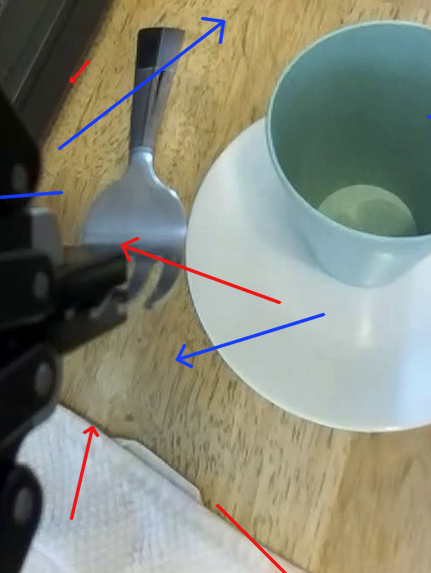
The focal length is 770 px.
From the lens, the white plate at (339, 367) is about 38.5 centimetres away.
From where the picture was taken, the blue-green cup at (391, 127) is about 36.3 centimetres away.
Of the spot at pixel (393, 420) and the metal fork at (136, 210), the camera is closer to the metal fork at (136, 210).
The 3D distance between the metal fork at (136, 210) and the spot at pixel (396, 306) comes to 23.3 centimetres.
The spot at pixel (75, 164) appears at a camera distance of 43.4 centimetres.
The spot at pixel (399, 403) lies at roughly 37.6 centimetres from the camera.
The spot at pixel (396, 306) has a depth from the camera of 39.1 centimetres.
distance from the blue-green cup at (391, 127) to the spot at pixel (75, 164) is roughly 18.0 centimetres
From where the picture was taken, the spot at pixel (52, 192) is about 43.0 centimetres away.
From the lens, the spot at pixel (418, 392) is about 37.7 centimetres away.
